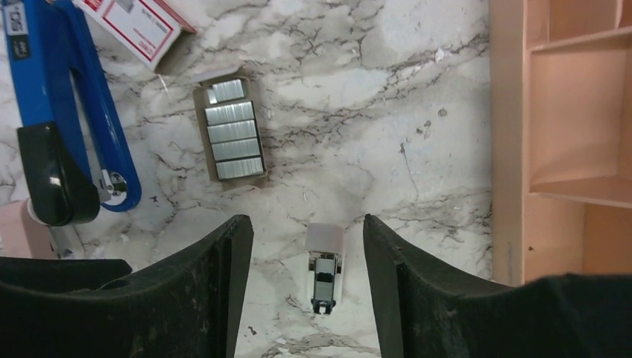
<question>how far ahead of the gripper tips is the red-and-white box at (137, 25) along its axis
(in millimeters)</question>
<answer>Approximately 129 mm.</answer>
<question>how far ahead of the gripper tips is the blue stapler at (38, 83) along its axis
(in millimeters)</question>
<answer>Approximately 88 mm.</answer>
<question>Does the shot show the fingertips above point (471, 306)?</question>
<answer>Yes.</answer>
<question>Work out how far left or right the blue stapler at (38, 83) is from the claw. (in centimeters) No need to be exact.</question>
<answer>16 cm left to line up with the blue stapler at (38, 83).</answer>
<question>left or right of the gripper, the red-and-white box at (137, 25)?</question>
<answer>That's left.</answer>
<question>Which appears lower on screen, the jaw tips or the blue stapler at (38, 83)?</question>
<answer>In the frame, the jaw tips appear lower than the blue stapler at (38, 83).</answer>
